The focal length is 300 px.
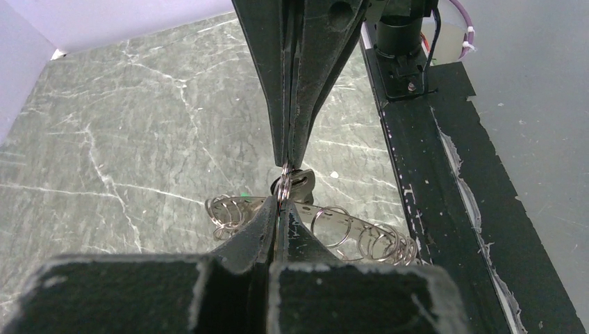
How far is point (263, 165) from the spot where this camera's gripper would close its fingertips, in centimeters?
27.2

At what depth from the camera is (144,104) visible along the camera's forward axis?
21.36 inches

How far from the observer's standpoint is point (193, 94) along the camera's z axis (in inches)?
20.66

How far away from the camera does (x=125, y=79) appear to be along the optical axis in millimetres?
594

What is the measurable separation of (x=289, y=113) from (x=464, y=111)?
13.59 inches

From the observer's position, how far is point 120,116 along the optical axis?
541 millimetres

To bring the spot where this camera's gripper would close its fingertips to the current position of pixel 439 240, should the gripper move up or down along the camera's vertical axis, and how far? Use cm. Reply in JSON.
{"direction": "down", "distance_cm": 5.9}

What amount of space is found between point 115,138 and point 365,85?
0.427 metres

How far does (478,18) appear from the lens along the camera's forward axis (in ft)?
1.512

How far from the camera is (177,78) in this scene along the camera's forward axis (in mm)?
558

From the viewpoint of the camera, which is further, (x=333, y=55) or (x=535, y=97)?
(x=535, y=97)

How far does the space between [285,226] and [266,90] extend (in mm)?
54

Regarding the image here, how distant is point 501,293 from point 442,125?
0.659 feet

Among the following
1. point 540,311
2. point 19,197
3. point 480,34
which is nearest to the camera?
point 540,311

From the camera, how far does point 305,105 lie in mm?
121

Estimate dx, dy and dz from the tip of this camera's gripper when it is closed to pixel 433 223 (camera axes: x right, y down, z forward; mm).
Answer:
(160, 42, 181)

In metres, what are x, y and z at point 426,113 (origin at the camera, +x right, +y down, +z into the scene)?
(0.177, -0.074, 0.398)

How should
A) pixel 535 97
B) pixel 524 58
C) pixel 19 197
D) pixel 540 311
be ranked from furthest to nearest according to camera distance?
pixel 19 197 → pixel 524 58 → pixel 535 97 → pixel 540 311

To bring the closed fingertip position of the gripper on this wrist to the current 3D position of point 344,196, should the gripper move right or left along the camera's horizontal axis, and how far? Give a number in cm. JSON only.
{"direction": "right", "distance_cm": 6.9}

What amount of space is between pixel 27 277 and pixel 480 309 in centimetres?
56.6

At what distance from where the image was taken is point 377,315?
3.0 centimetres

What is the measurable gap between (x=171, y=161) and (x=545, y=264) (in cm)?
47.6

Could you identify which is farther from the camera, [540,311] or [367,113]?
[367,113]

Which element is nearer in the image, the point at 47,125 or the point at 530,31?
the point at 530,31

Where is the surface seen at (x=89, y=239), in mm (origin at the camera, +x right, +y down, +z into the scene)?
(-291, 101, 424)

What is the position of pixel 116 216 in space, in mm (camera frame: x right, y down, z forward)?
(-258, 69, 432)

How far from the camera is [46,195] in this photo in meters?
0.485
